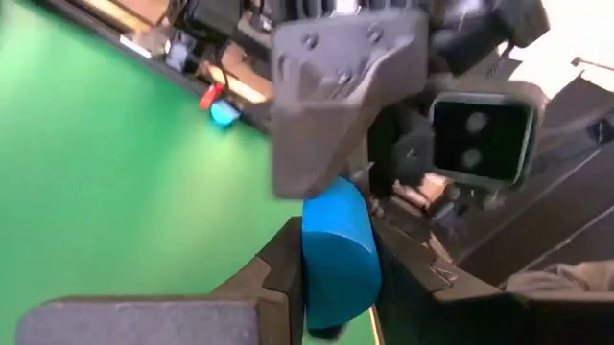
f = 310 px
Q: need distance the block located at column 338, row 239 to the spot at pixel column 491, row 111
A: 5.5 cm
B: 10.6 cm
A: B
Q: If I'm looking through this camera, how far away is the block located at column 338, row 239?
A: 8.2 cm
B: 4.0 cm
C: 16.8 cm
D: 2.0 cm
A: A
Q: Estimate, in the real 3D scene, the distance from the spot at pixel column 42, row 205 to the spot at pixel column 563, row 254.
A: 242.5 cm
B: 416.1 cm
A: A
Q: How far would I have to move to get from the spot at pixel column 576, row 243 to the spot at pixel column 573, row 58 in a straight line?
A: 85.7 cm
B: 146.8 cm
A: B
Q: Distance from the spot at pixel column 544, row 221 to the spot at pixel column 200, row 58?
A: 152.2 cm
B: 226.3 cm
A: B
Q: So is the spot at pixel column 576, row 243 further from the camera than 400 cm, would you say?
A: Yes
B: No
A: B
